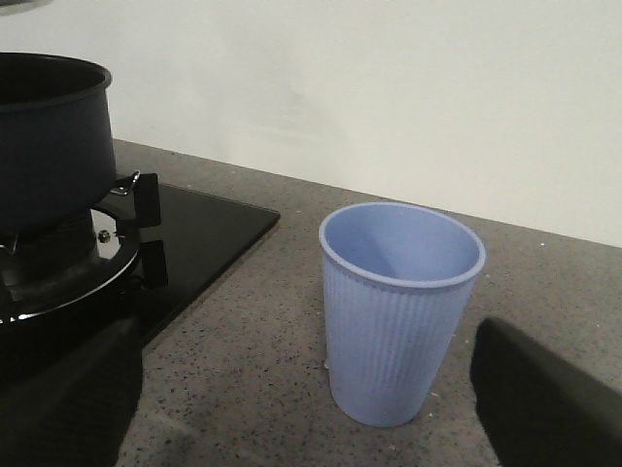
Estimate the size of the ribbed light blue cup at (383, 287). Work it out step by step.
Physical size ≈ 12.0 cm
Edges: (335, 399), (418, 207)
Apparent size = sqrt((418 - 335)^2 + (399 - 207)^2) = 209 px
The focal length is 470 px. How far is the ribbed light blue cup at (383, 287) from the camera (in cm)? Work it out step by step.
Distance from the camera = focal length * physical size / apparent size = 470 * 12.0 / 209 = 27.0 cm
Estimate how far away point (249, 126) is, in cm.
57.4
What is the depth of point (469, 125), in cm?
48.7
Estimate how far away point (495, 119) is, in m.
0.476
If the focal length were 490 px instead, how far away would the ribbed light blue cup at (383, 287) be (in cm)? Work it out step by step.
Distance from the camera = focal length * physical size / apparent size = 490 * 12.0 / 209 = 28.1 cm
